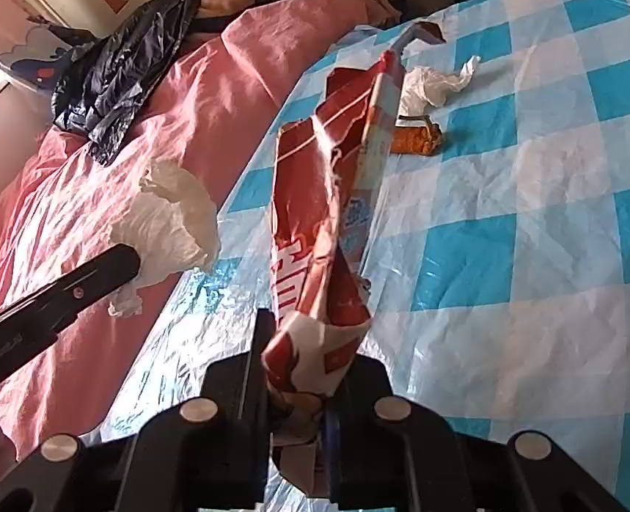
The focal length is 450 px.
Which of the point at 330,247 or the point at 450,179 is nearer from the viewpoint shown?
the point at 330,247

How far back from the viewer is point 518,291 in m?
0.197

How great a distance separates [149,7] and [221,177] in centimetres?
78.0

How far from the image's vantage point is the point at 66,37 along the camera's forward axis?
51.32 inches

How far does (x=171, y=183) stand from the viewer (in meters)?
0.225

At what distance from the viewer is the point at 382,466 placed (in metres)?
0.070

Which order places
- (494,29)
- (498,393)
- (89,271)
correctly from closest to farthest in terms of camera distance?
1. (498,393)
2. (89,271)
3. (494,29)

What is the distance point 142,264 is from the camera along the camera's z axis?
0.219 metres

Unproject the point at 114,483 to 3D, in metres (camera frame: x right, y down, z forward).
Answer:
(-0.034, 0.040, 0.065)

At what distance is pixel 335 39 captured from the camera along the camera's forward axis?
1.980ft

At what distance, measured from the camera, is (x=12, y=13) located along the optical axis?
3.761 feet

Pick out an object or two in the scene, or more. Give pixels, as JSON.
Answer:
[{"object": "red snack bag", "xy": [325, 221]}]

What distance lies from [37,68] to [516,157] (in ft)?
4.966

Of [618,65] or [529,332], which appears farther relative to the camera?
[618,65]

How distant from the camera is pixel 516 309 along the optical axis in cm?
19.2

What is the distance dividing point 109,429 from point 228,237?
198 mm

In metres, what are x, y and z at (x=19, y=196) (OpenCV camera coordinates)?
(-0.891, -0.160, 1.146)

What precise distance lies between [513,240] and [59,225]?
62.6 cm
